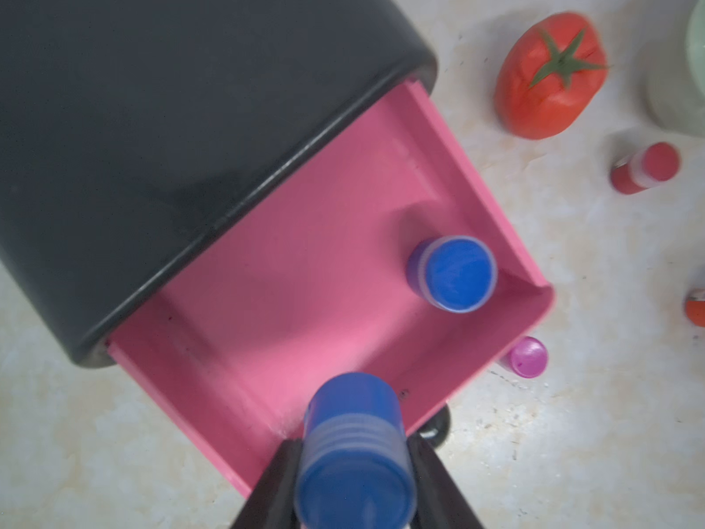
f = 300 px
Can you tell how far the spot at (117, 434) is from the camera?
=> Its depth is about 27.5 centimetres.
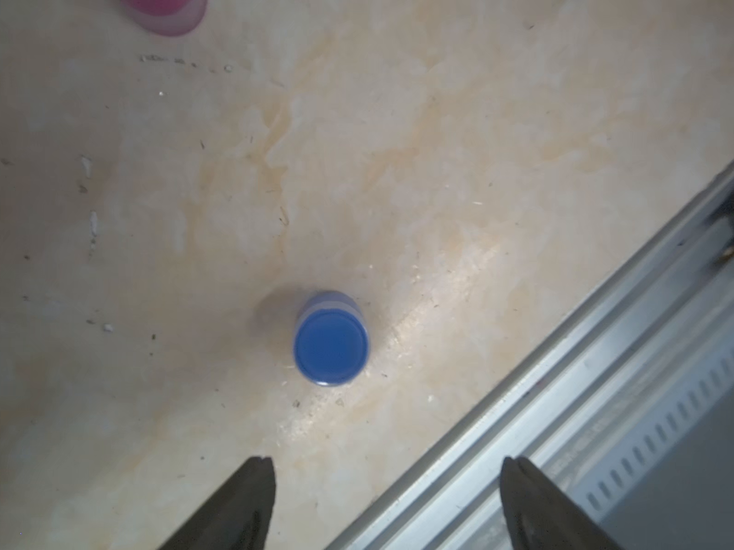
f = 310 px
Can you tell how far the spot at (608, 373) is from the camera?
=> Its depth is about 20.0 centimetres.
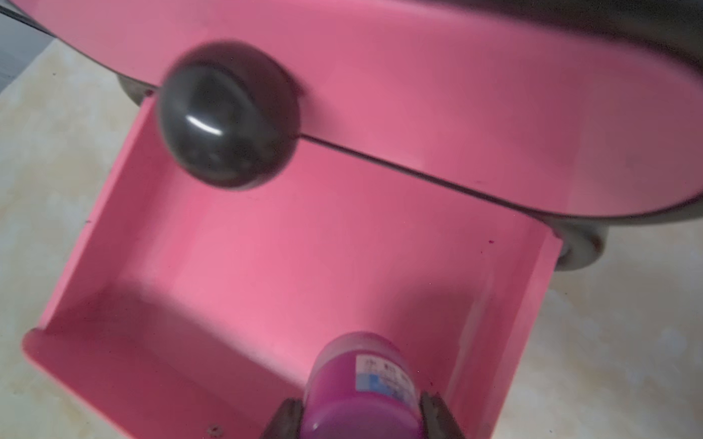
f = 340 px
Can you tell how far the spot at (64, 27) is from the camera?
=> Its depth is about 10.2 centimetres.
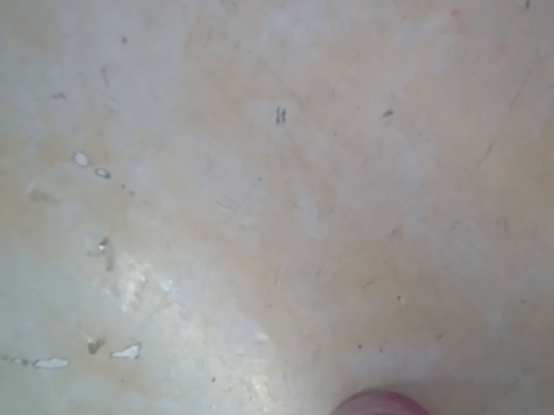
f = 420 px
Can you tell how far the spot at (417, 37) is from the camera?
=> Its depth is about 9.7 centimetres.
